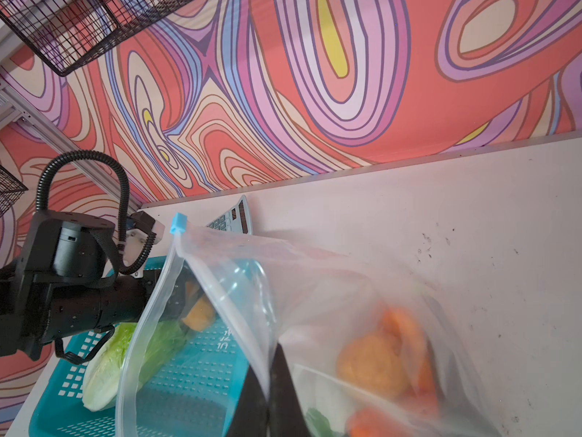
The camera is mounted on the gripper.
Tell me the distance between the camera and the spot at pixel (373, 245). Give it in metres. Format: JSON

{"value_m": 0.428}

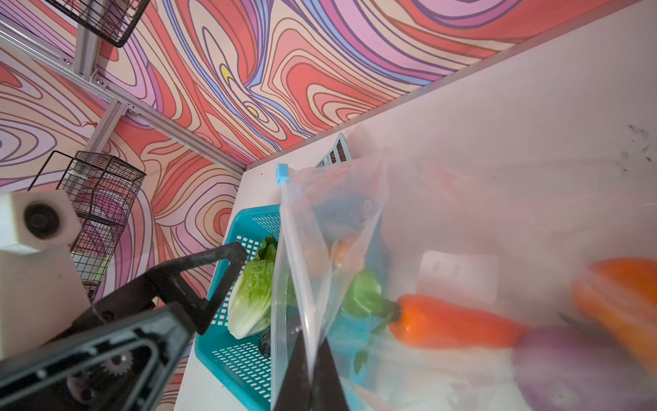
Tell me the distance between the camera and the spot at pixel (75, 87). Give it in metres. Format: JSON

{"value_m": 0.550}

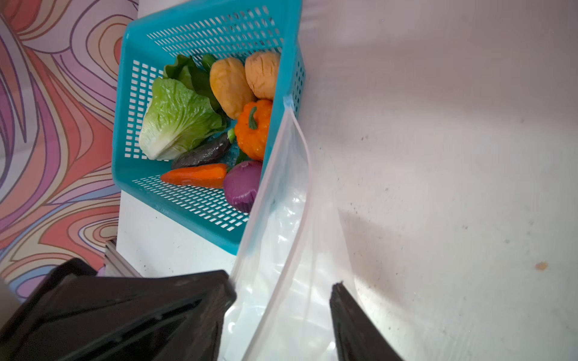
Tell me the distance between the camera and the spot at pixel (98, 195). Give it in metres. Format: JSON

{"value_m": 0.605}

